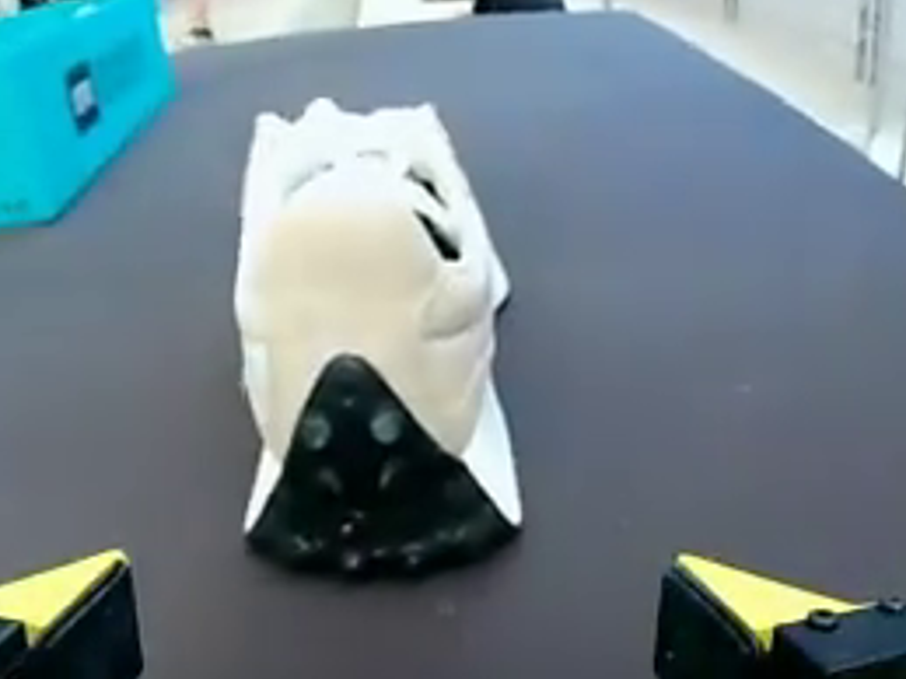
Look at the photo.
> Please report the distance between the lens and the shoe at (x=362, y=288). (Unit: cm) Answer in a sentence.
The picture puts the shoe at (x=362, y=288) at a depth of 20 cm.
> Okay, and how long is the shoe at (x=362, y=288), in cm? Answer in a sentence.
Measured along its longest side, the shoe at (x=362, y=288) is about 13 cm.
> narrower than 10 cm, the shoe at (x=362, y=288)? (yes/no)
yes
